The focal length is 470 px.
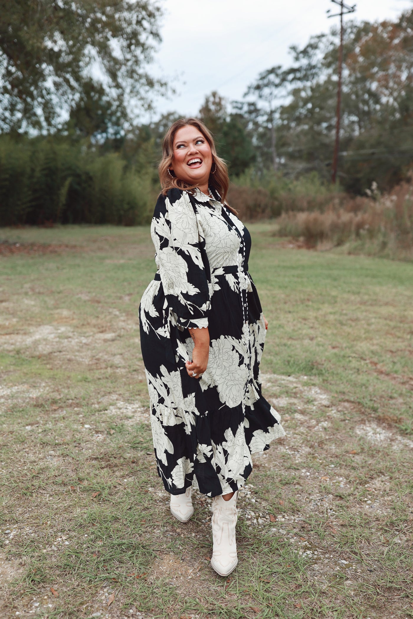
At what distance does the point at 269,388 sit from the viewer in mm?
3174

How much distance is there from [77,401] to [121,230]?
12051 millimetres

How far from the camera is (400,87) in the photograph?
29750mm

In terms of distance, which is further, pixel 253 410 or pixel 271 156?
pixel 271 156

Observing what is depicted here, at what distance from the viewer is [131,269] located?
762 centimetres

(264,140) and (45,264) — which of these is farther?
(264,140)

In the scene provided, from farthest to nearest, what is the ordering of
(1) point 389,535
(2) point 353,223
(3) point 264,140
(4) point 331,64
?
(3) point 264,140 → (4) point 331,64 → (2) point 353,223 → (1) point 389,535

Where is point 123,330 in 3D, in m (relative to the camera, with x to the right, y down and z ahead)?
(-0.77, 0.19, 4.37)

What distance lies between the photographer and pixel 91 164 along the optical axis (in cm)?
1564

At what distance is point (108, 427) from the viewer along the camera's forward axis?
8.46ft

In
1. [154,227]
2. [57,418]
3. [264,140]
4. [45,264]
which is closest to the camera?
[154,227]

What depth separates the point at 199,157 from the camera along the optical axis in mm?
1609

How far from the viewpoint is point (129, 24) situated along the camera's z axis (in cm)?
1042

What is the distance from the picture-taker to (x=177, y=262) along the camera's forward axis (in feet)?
4.78

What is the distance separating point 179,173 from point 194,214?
0.23 metres

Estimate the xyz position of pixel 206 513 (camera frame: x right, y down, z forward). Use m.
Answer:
(0.00, 0.83, 1.92)

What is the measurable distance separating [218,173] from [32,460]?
156 centimetres

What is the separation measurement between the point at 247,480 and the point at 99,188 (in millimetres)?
15187

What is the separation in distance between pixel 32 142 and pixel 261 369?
13.0 metres

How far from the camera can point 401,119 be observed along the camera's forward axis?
2906 centimetres

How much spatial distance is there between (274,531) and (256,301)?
0.88 m

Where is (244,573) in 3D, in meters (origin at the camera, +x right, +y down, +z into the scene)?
(0.13, 0.88, 1.58)

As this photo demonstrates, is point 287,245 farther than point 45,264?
Yes
